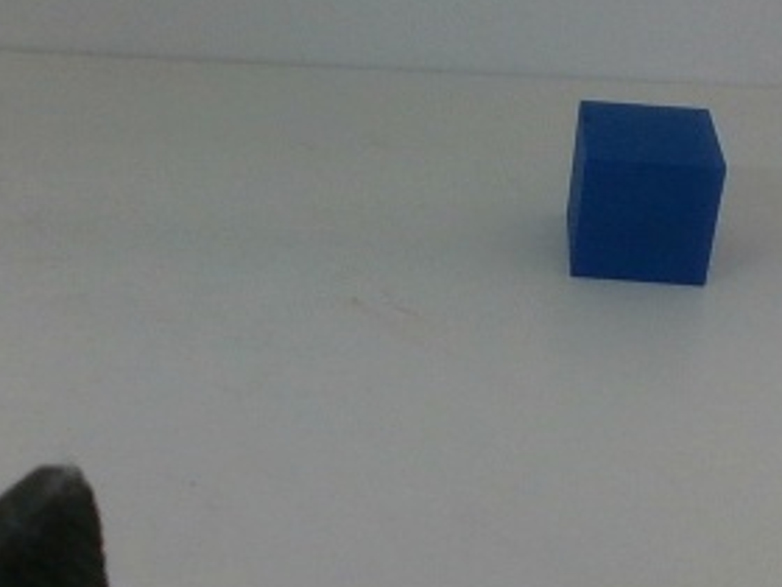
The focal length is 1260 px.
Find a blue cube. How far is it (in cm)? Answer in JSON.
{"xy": [643, 197], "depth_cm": 45.1}
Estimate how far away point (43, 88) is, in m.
0.613
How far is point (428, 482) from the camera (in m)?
0.364
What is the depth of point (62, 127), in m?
0.574
